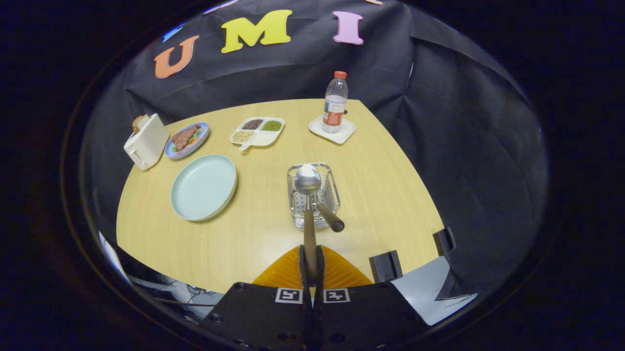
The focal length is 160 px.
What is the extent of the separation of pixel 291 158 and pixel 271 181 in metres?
0.098

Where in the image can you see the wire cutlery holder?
[316,198]

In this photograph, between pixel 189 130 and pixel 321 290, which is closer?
pixel 321 290

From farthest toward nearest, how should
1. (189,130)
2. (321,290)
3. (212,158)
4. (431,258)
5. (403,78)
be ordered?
(403,78) > (189,130) > (212,158) > (431,258) > (321,290)

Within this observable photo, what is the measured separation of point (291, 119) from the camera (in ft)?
1.784

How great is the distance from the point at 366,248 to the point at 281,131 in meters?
0.458

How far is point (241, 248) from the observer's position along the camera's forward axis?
26.4 centimetres

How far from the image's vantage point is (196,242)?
250mm

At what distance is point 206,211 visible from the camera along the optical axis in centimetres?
29.4

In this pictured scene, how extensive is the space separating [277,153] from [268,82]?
565 millimetres

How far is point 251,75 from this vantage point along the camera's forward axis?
0.577 metres

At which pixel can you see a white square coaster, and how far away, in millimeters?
(345, 131), 500 millimeters

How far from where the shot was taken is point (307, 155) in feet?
1.411

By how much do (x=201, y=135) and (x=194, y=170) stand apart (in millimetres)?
209

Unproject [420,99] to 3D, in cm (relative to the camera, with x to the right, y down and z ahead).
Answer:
(62.0, -55.1, 66.4)

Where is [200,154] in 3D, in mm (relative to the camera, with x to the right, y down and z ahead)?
(-392, -94, 415)

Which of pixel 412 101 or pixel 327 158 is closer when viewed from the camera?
pixel 327 158

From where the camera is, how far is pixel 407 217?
1.060 feet

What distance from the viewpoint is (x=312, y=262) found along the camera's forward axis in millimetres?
110

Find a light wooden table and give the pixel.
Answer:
(380, 195)
